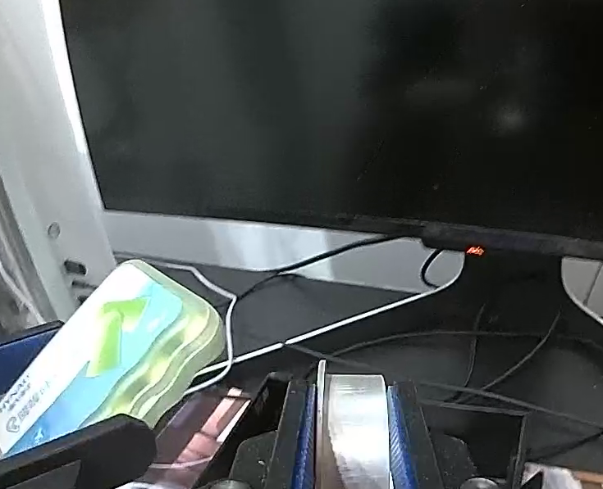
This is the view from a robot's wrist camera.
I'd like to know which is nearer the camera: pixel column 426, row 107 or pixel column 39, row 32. It's pixel column 426, row 107.
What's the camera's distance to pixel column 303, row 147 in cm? Around 29.0 cm.
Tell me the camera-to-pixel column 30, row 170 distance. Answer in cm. It's roughly 42.7 cm from the lens.
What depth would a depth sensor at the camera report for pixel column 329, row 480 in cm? Pixel column 329, row 480 sits about 9.9 cm away.
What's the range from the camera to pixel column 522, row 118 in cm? 22.0 cm, roughly.
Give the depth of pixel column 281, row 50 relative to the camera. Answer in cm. About 26.6 cm from the camera.
